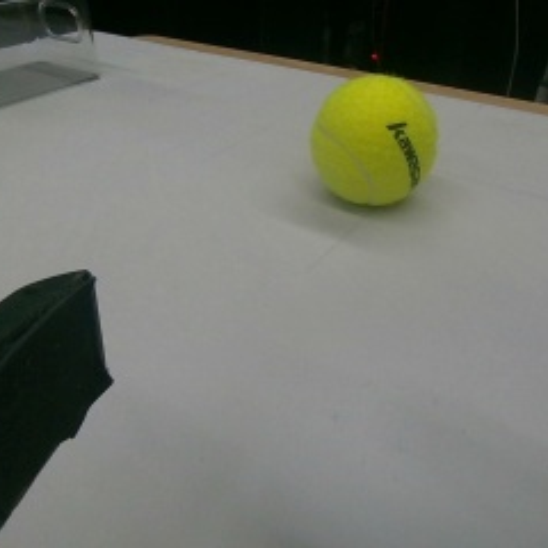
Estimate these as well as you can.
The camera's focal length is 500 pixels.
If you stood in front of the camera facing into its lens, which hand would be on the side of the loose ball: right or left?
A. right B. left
B.
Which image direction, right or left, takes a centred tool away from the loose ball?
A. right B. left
B.
